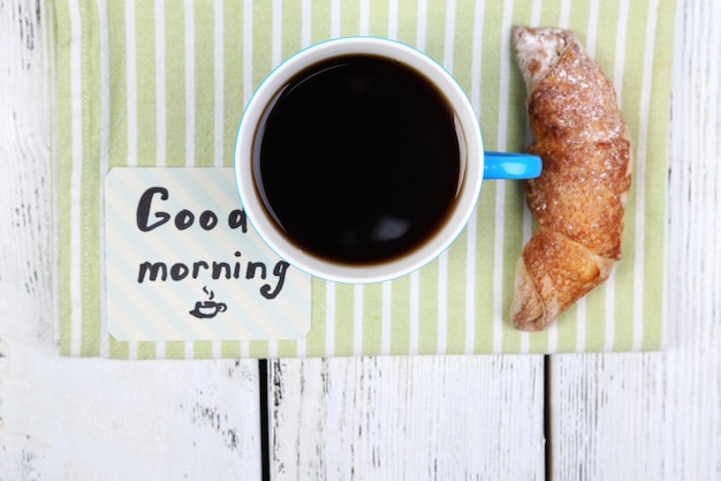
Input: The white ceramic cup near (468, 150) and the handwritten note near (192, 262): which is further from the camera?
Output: the handwritten note
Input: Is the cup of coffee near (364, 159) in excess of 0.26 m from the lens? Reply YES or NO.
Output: YES
